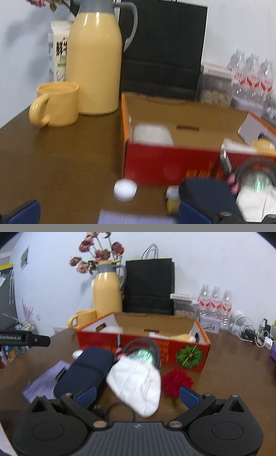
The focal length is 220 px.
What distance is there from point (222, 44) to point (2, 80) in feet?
2.818

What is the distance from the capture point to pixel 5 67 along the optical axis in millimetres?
754

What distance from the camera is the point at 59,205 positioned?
0.240m

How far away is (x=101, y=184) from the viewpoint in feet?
0.957

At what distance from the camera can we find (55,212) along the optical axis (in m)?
0.227

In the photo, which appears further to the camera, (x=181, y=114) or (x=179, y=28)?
(x=179, y=28)

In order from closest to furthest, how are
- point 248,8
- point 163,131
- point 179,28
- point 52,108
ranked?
1. point 163,131
2. point 52,108
3. point 179,28
4. point 248,8

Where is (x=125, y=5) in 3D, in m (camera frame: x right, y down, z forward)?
(-0.022, -0.267, 0.494)

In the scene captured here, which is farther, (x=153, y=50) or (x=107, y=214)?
(x=153, y=50)

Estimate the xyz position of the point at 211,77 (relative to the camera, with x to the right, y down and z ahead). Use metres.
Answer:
(0.217, -0.106, 0.611)

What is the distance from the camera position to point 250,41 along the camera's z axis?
0.698 metres

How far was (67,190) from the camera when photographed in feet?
0.878

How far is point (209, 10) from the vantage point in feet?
2.206

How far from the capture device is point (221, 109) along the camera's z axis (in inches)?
20.00

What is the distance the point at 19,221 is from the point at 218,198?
20.5 cm

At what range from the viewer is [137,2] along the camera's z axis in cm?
58.8

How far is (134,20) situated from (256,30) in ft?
1.598

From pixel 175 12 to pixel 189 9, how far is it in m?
0.042

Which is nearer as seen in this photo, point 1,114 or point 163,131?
point 163,131

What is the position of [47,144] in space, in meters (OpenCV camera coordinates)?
(-0.166, 0.057, 0.373)

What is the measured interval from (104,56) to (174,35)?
23.7 centimetres

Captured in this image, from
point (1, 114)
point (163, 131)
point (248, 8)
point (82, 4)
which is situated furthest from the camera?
point (1, 114)

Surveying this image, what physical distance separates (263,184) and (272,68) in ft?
2.007
